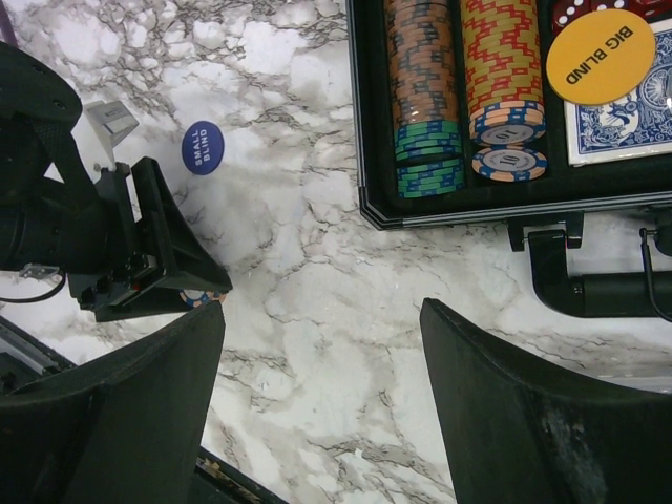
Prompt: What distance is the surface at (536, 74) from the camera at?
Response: 21.6 cm

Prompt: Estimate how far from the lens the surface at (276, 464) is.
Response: 34.7 cm

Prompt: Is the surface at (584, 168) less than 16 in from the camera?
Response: yes

